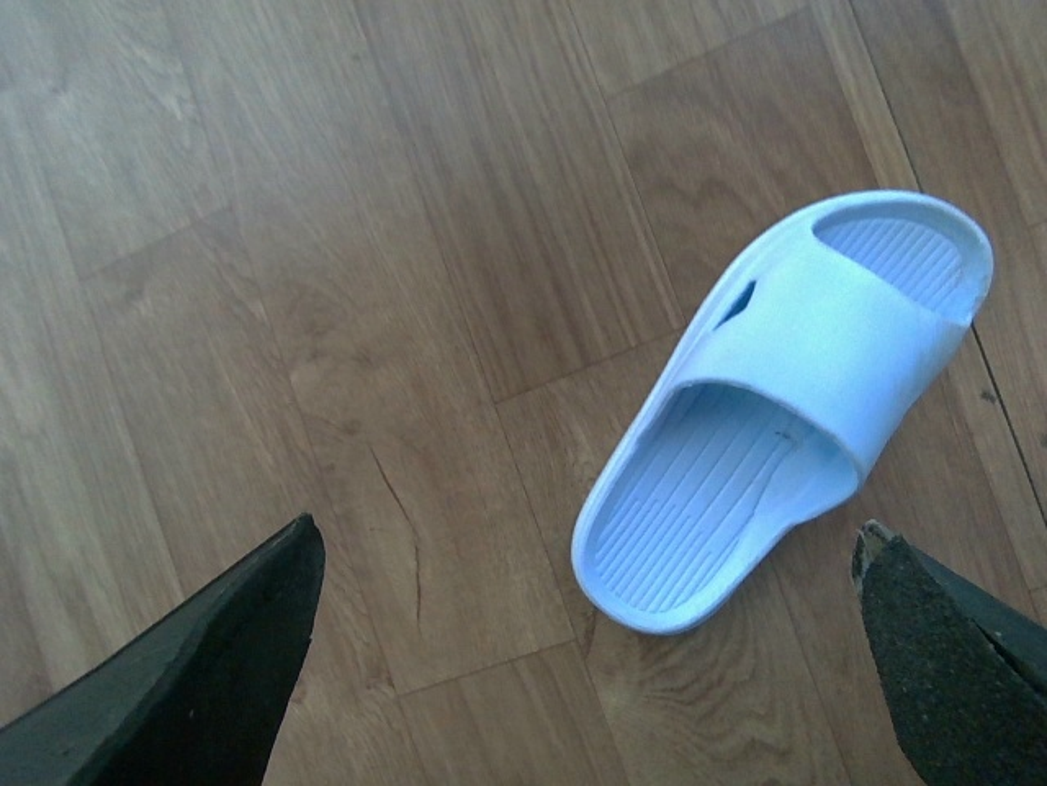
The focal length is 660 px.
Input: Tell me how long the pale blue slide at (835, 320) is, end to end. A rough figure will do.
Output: 0.23 meters
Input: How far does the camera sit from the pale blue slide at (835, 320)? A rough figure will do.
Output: 0.26 meters
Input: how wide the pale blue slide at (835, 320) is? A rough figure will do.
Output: 0.10 meters
